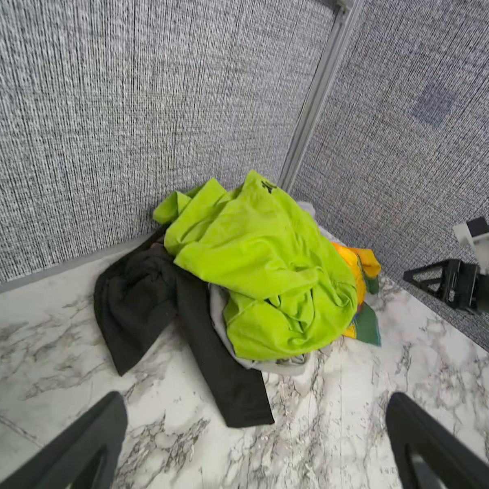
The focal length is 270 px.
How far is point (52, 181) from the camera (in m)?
0.416
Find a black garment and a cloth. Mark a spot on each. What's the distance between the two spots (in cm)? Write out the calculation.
Black garment: pixel (144, 291), depth ≈ 39.0 cm
Cloth: pixel (242, 236), depth ≈ 42.0 cm
Offset in the image plane ≈ 15.7 cm
Depth offset = 42.0 − 39.0 = 3.0 cm
Straight-line distance = √(offset in the image plane² + depth offset²) = √(15.7² + 3.0²) = 16.0 cm
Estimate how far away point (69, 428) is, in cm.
7.5
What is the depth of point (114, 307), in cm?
37.9
